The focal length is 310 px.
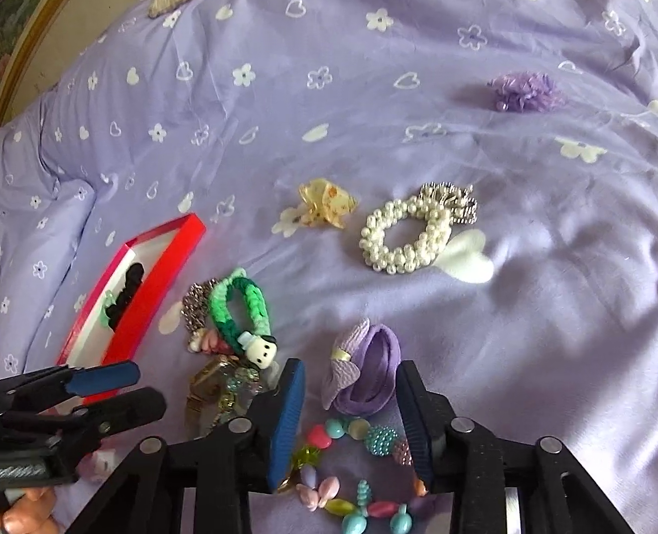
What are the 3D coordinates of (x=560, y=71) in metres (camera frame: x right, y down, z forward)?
(0.311, -0.282, 0.268)

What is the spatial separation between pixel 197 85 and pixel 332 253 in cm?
50.4

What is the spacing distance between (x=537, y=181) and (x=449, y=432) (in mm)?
181

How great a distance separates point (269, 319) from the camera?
19.6 cm

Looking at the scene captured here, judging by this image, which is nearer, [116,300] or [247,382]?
[247,382]

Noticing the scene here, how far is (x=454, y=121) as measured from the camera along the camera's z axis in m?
0.263

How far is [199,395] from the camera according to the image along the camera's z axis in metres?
0.160

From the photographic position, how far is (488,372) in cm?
11.3

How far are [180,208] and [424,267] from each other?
0.426 metres

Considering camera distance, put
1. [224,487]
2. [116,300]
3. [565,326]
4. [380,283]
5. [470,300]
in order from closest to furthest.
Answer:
[224,487], [565,326], [470,300], [380,283], [116,300]

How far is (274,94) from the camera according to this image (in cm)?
45.4

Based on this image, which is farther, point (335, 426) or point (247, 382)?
point (247, 382)

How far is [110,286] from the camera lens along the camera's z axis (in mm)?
401

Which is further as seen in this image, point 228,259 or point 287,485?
point 228,259

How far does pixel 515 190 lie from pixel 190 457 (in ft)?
0.726

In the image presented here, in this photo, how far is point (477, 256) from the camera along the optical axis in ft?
0.532

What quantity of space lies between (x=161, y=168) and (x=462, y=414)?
0.654 metres

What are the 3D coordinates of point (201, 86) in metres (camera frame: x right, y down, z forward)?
(-0.244, -0.346, 0.475)

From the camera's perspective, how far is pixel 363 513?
88 millimetres

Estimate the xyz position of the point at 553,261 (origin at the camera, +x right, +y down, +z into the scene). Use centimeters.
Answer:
(12.3, -0.5, 13.6)

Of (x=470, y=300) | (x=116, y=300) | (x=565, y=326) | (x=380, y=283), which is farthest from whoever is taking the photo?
(x=116, y=300)

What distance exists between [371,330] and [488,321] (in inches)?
2.25

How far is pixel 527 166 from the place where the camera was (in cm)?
18.1
